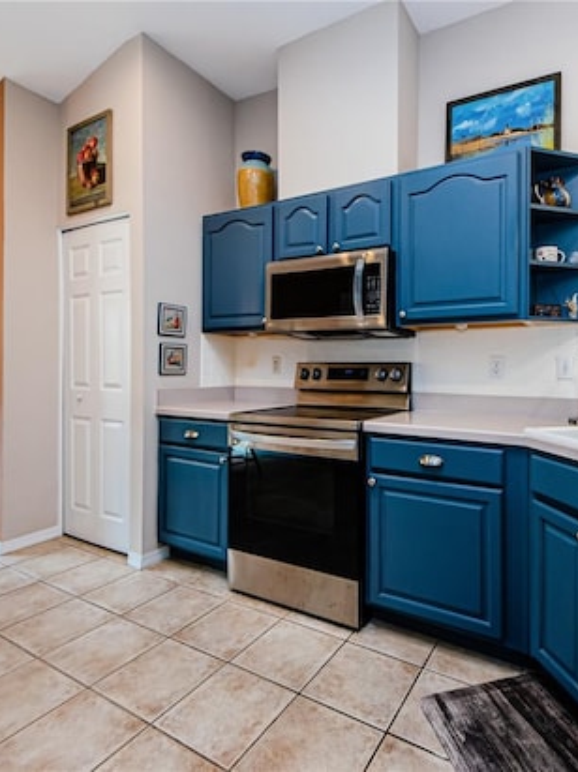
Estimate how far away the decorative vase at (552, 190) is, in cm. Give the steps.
Endpoints: (532, 193), (570, 193)
Real size ≈ 17.7 cm
Size in pixels = 570 − 532 = 38 px
Focal length ≈ 470 px
Depth = focal length × real size / size in pixels = 470 × 17.7 / 38 = 218.9 cm
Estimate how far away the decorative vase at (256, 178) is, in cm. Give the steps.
Endpoints: (255, 150), (255, 206)
Real size ≈ 34.7 cm
Size in pixels = 206 − 150 = 56 px
Depth = focal length × real size / size in pixels = 470 × 34.7 / 56 = 291.2 cm
